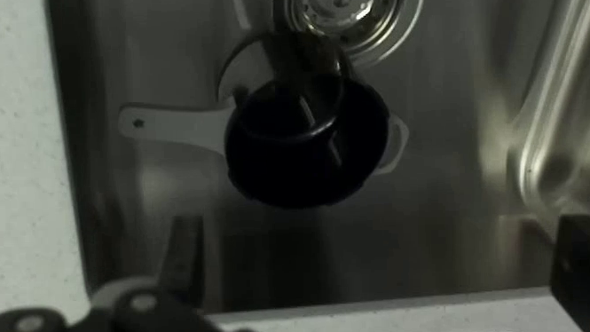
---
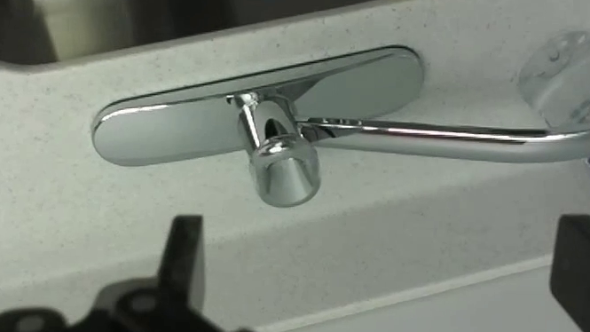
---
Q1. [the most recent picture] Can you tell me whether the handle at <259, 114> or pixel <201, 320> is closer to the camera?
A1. Pixel <201, 320>.

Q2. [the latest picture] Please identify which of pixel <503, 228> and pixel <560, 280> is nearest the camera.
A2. Pixel <560, 280>.

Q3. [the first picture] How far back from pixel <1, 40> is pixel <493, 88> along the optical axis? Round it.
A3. 26 centimeters.

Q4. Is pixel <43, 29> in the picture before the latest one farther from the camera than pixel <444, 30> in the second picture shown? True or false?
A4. False.

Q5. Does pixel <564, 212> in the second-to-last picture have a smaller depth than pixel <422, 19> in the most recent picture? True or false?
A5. False.

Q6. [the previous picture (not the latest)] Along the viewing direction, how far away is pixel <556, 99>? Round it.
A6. 54 centimeters.

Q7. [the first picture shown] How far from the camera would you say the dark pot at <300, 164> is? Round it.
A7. 51 centimeters.

